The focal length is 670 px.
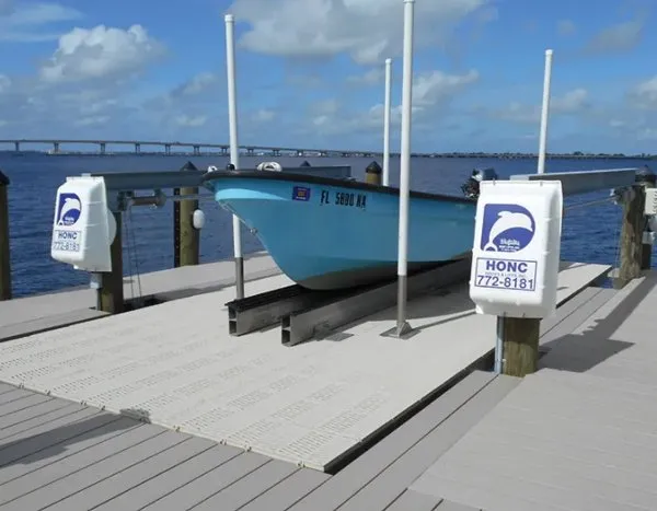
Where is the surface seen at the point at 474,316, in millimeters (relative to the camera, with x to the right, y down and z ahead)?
(1283, 538, 5887)

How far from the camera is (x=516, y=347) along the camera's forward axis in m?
4.12

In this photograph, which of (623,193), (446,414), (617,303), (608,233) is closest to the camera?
(446,414)

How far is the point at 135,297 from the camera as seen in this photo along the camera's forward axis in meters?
6.73

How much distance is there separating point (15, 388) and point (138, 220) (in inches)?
791

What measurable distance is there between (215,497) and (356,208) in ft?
11.3

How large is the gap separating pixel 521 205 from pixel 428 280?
10.8 ft

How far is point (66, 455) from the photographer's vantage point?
306 centimetres

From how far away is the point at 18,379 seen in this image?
13.5 feet

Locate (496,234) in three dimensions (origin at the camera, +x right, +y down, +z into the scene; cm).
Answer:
(97, -12, 388)

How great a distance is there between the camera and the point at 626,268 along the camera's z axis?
7820 mm

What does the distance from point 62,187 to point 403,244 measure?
2.97 metres

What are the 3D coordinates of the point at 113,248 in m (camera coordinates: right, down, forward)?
(-1.91, -0.06, 5.95)

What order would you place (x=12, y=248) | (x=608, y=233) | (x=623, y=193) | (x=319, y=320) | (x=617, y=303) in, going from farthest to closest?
(x=608, y=233), (x=12, y=248), (x=623, y=193), (x=617, y=303), (x=319, y=320)

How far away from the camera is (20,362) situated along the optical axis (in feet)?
14.6

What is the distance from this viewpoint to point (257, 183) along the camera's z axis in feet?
16.8

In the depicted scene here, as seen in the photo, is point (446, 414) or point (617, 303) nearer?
point (446, 414)

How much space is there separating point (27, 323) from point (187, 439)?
2.76 m

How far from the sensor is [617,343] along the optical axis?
199 inches

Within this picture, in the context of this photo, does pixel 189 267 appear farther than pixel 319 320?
Yes

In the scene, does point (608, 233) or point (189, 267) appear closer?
point (189, 267)

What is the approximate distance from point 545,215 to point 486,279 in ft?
1.62

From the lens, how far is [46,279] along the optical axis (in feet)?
41.7
